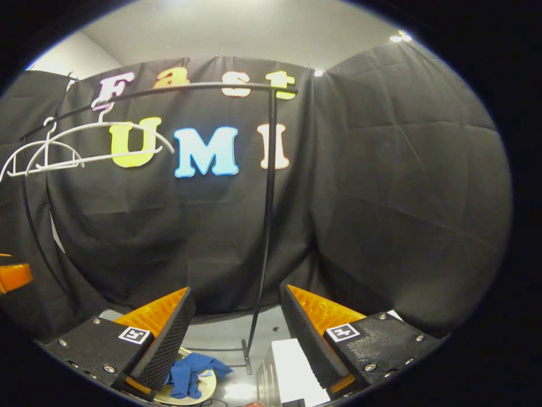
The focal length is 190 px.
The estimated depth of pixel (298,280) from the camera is 1.162 m.
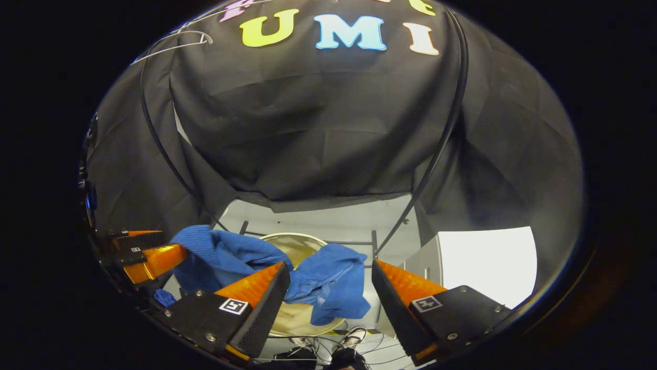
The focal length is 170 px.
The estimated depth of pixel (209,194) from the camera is 0.966 m.
